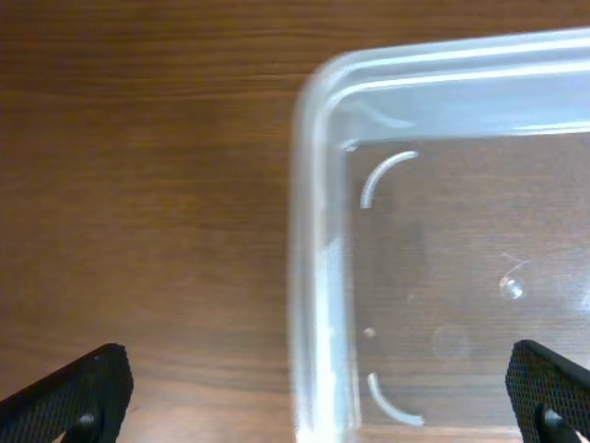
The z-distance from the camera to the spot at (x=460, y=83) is 20cm.
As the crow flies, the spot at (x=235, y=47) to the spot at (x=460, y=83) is 12cm.
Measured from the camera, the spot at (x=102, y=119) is 23cm away.
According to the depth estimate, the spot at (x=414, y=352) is 21cm from the camera.
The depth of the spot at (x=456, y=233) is 21cm.
